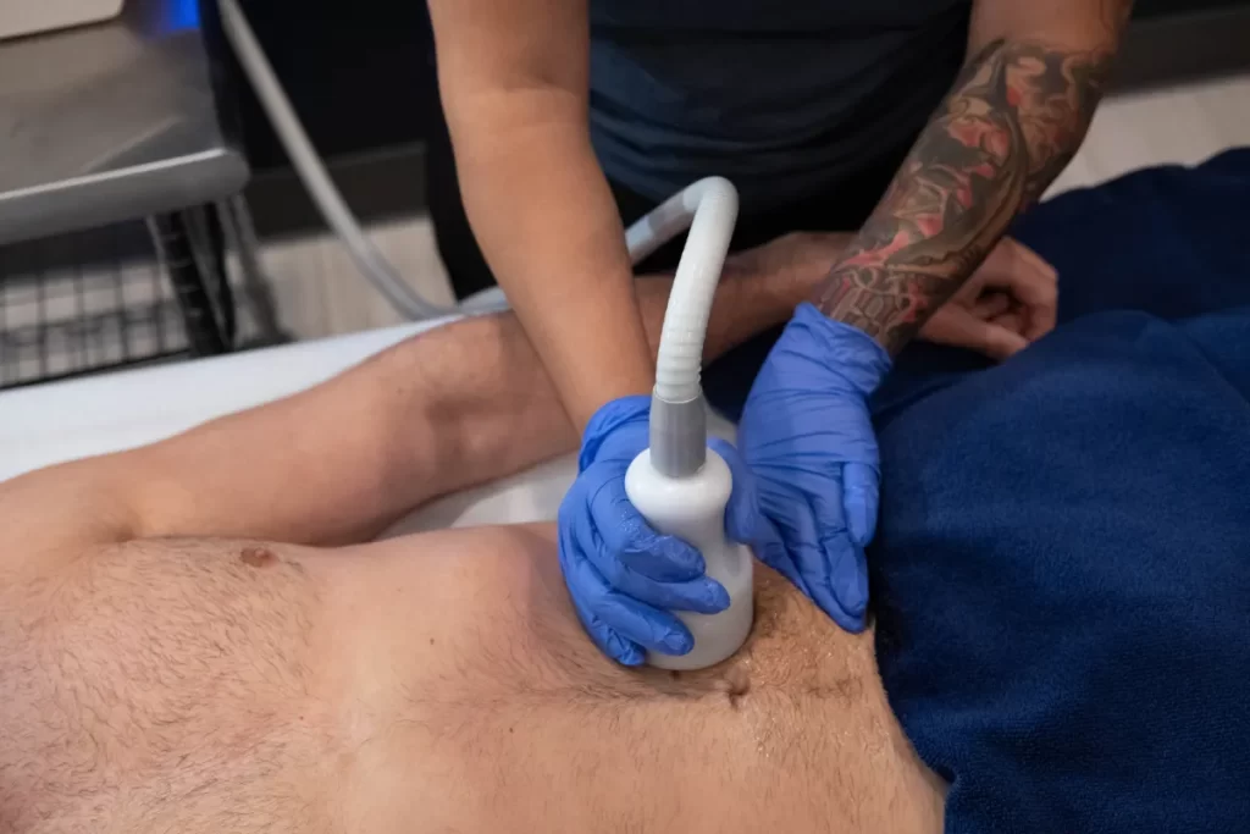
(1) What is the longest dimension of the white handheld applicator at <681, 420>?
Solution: Probably 25.4 cm.
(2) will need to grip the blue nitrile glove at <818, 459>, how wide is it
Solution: I'd estimate 8.4 cm.
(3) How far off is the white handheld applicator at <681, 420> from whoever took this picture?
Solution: Estimated at 80.8 cm.
